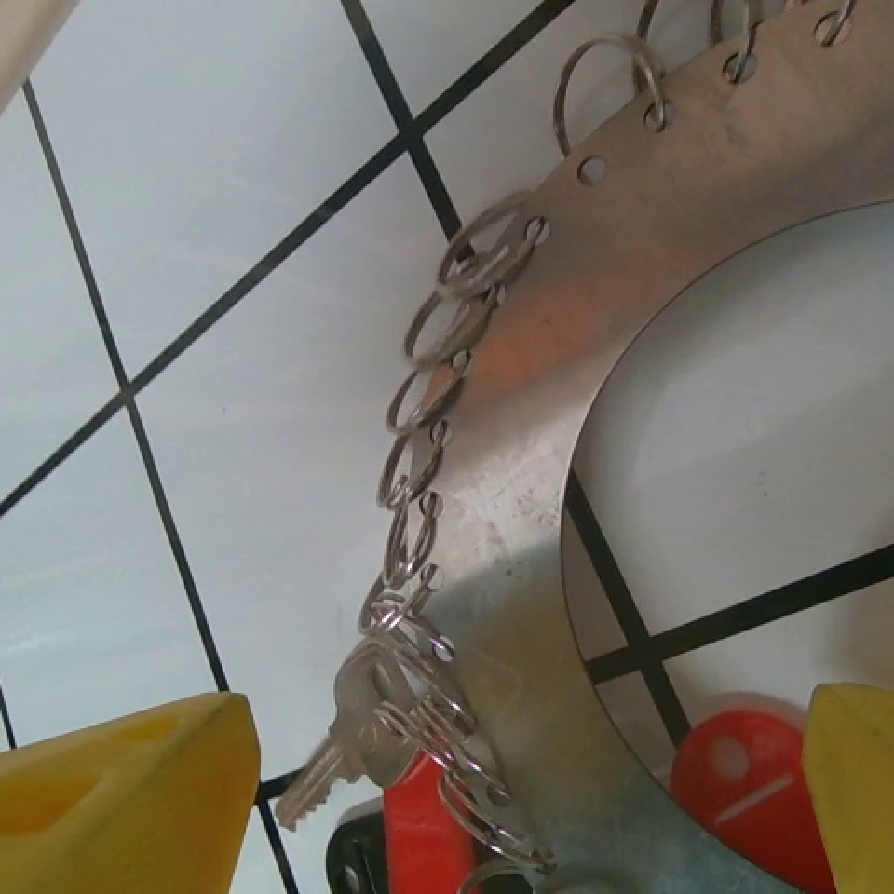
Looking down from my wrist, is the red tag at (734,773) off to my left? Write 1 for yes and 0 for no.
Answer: 0
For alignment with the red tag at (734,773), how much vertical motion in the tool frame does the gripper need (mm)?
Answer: 18 mm down
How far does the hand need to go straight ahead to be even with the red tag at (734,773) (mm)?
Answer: 8 mm
